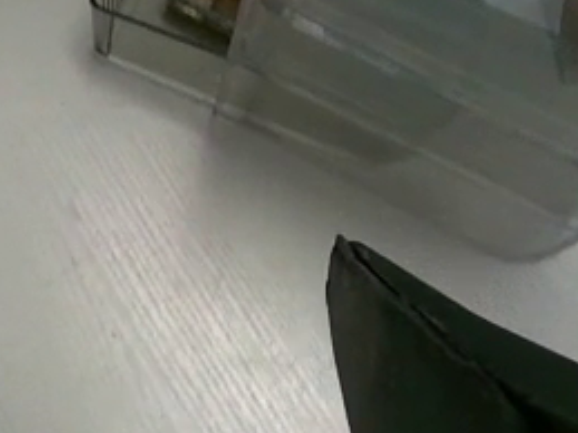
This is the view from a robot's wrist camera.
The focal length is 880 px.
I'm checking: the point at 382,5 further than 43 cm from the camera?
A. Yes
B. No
B

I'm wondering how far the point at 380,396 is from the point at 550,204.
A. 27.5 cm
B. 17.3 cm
A

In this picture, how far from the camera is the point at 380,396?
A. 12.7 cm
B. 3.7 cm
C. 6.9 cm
A

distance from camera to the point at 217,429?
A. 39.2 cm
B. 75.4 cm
A

